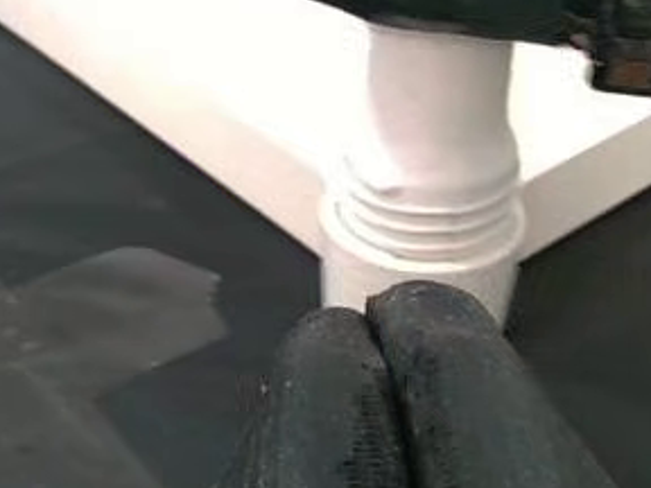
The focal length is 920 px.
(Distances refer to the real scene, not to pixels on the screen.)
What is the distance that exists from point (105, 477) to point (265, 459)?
0.14m

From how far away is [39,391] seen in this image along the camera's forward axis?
0.22 m

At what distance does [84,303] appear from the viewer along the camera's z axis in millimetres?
242

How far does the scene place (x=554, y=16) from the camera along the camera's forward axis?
15.4 centimetres

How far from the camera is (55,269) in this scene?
0.26 metres

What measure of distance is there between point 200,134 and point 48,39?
10.8 cm

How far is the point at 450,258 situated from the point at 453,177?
20 millimetres

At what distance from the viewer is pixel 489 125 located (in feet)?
0.63

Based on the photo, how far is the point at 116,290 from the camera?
24.8 centimetres

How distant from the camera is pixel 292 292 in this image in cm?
24.6

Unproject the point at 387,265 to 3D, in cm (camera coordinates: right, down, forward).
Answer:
(1.4, 0.5, 20.8)

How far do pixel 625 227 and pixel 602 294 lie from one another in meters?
0.04

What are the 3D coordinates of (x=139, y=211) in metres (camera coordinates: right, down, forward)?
(-0.057, -0.010, 0.279)

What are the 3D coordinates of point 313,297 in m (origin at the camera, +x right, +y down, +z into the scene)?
(-0.003, 0.014, 0.243)

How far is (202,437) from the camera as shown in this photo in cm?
20.4

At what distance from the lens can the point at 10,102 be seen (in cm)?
33.5
